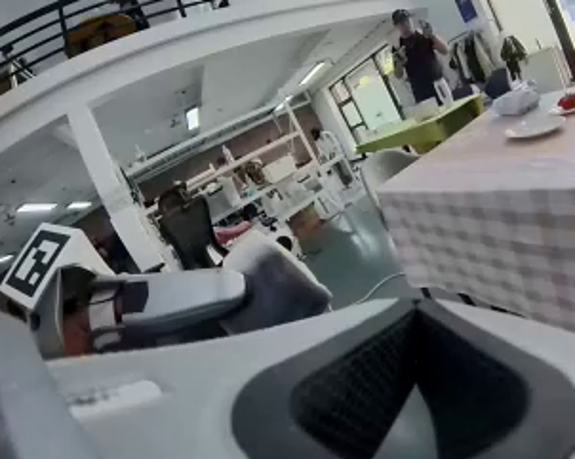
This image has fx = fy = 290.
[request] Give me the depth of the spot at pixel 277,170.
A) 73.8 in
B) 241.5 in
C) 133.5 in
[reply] C
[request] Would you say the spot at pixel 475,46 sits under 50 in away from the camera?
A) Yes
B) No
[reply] B
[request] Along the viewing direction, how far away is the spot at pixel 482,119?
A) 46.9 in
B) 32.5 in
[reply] B
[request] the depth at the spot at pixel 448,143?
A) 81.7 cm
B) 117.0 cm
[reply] A
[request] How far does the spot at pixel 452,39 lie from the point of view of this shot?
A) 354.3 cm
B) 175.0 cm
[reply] A
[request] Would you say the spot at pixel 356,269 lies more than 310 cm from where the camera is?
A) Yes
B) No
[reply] B
